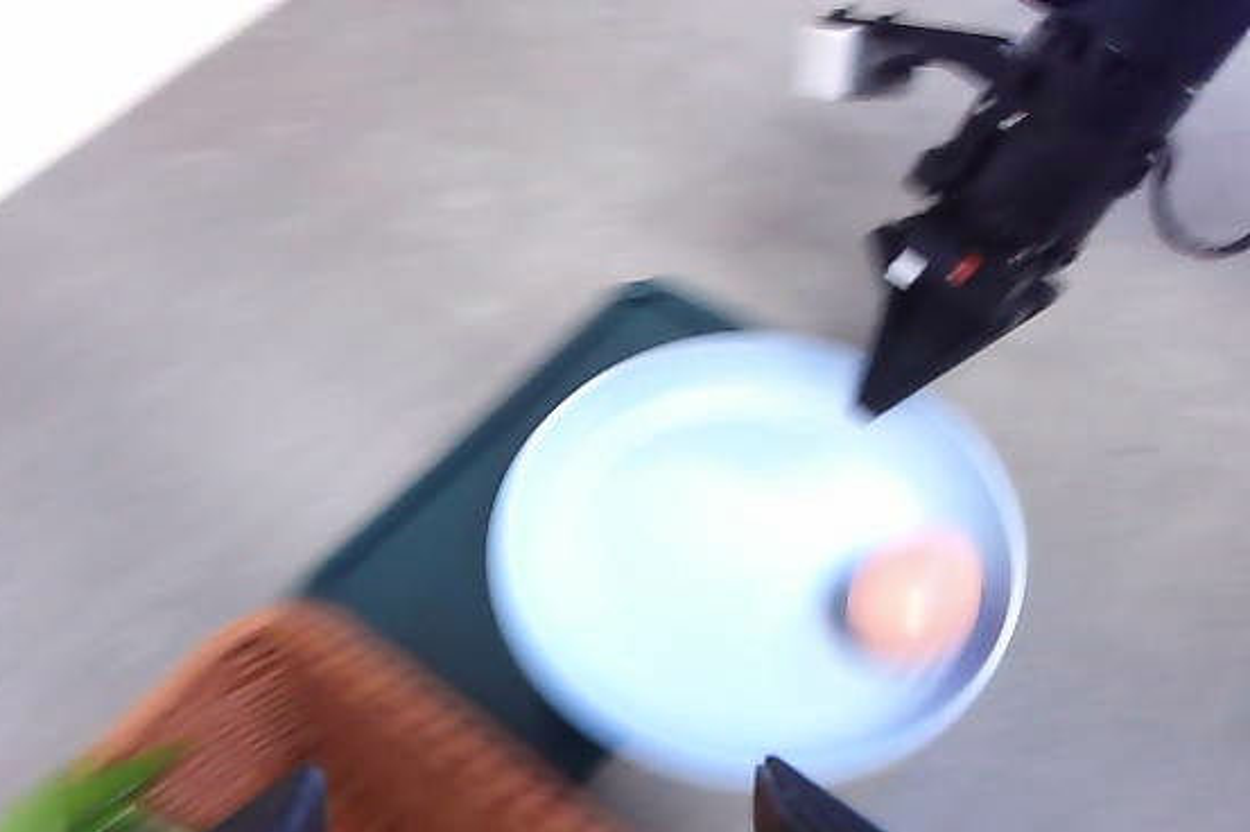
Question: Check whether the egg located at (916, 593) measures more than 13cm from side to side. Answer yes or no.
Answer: no

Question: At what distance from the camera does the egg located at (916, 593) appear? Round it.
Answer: 39cm

